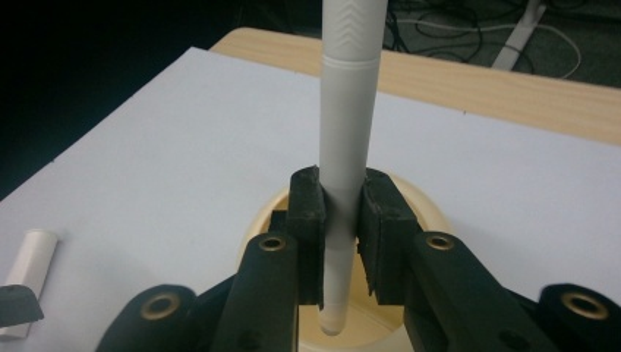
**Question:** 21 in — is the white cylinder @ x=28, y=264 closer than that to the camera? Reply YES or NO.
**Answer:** YES.

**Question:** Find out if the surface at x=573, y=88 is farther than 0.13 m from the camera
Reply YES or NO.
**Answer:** YES.

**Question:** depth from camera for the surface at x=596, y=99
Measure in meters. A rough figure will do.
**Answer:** Roughly 0.29 m.

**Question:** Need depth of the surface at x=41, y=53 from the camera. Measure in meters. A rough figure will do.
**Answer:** Roughly 0.73 m.

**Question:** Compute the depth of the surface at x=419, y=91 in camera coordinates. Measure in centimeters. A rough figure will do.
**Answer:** Roughly 35 cm.

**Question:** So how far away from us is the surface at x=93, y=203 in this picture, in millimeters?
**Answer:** Roughly 322 mm.

